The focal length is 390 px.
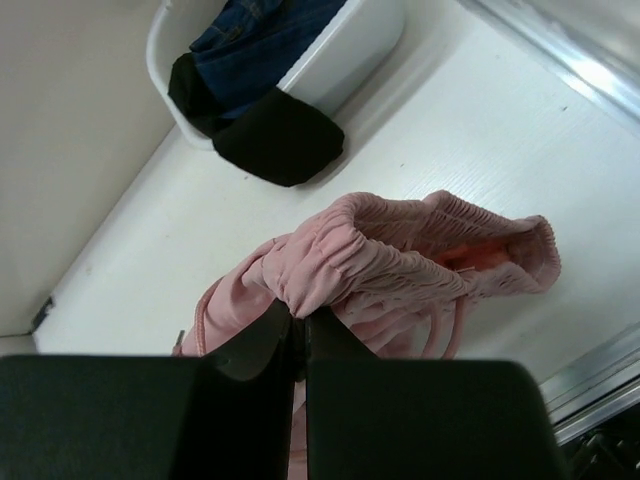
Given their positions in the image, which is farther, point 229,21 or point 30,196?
point 30,196

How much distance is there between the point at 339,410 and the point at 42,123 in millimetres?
753

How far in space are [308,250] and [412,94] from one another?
45.4 cm

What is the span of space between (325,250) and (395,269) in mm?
26

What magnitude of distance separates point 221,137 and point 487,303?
0.36 metres

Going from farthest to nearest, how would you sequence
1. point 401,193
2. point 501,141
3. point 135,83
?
point 135,83, point 401,193, point 501,141

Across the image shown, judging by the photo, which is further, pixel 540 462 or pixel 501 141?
pixel 501 141

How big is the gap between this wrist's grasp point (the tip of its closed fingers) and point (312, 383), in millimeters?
117

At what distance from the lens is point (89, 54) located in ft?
1.87

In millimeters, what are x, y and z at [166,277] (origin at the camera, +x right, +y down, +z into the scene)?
(-282, 58, 715)

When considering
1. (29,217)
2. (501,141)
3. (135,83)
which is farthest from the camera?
(29,217)

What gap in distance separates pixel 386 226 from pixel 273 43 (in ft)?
1.47

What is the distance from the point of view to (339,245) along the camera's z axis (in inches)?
4.63

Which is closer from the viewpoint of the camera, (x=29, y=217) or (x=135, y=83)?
(x=135, y=83)

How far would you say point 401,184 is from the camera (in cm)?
51.1

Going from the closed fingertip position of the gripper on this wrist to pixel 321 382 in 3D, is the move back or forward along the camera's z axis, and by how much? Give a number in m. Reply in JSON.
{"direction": "back", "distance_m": 0.117}

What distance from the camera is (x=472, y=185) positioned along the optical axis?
0.47 meters

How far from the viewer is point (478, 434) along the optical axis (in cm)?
3.0

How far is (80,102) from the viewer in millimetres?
617

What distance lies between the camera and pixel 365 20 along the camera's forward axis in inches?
17.03

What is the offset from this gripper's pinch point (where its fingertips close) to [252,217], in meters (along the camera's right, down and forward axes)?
(-0.102, -0.062, 0.479)

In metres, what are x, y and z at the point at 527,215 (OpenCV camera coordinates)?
(0.233, -0.034, 0.437)

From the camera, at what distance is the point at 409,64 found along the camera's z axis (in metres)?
0.52

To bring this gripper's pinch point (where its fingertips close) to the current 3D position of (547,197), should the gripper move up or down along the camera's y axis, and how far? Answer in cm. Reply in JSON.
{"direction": "up", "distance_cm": 7.0}

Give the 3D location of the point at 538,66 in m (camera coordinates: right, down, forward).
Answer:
(0.250, -0.205, 0.443)

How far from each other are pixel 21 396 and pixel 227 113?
0.55 m

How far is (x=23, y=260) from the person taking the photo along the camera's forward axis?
0.80 meters
